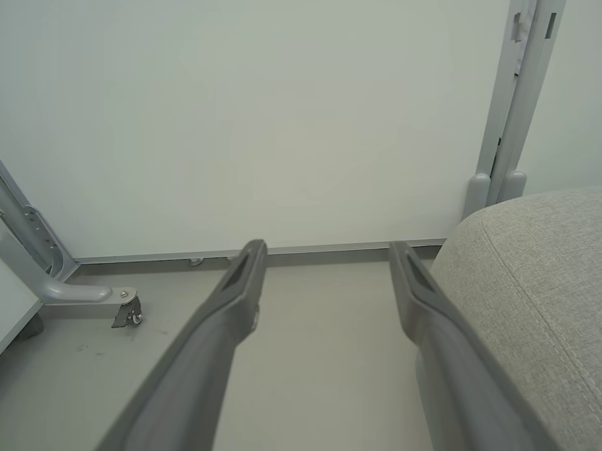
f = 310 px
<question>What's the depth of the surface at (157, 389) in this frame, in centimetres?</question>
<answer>Approximately 6.2 cm.</answer>
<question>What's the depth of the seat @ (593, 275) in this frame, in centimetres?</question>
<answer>Approximately 22.5 cm.</answer>
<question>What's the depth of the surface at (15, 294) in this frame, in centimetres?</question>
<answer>Approximately 63.0 cm.</answer>
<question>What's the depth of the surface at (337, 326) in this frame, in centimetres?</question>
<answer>Approximately 63.0 cm.</answer>
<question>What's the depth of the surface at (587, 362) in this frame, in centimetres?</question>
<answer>Approximately 18.9 cm.</answer>
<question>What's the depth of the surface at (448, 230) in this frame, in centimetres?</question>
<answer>Approximately 67.6 cm.</answer>
